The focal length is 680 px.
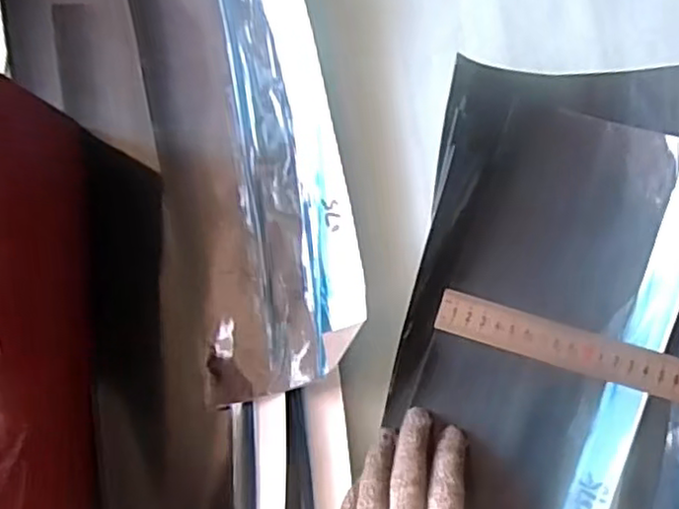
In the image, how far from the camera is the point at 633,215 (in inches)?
16.38

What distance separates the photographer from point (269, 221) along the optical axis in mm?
485

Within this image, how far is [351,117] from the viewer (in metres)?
0.486

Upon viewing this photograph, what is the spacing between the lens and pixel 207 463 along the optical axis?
47.6 cm

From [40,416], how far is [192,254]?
0.139 metres

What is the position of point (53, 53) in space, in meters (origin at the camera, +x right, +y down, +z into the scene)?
(-0.199, -0.139, 0.567)

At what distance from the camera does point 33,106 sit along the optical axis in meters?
0.496

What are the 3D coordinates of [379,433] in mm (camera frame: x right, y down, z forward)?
(28, 119, 435)

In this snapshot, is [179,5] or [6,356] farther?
[179,5]

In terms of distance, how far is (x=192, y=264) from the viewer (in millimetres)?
495

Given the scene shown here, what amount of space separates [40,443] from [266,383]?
0.138m

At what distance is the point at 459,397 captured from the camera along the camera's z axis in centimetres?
43.2

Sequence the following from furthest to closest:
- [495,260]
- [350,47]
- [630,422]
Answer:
[350,47] > [495,260] > [630,422]

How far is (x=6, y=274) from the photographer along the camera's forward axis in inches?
17.24

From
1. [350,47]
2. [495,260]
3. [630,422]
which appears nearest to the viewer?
[630,422]

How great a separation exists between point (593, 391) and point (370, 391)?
146 mm

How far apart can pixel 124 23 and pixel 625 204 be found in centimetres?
39.2

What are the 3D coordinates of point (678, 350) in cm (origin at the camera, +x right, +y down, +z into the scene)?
(21.5, 6.0, 39.4)

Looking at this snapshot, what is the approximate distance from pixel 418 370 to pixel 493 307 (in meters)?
0.065

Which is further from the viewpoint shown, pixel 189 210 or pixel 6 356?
pixel 189 210

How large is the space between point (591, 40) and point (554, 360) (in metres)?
0.227

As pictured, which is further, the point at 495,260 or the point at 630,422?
the point at 495,260

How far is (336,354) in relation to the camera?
1.415 feet
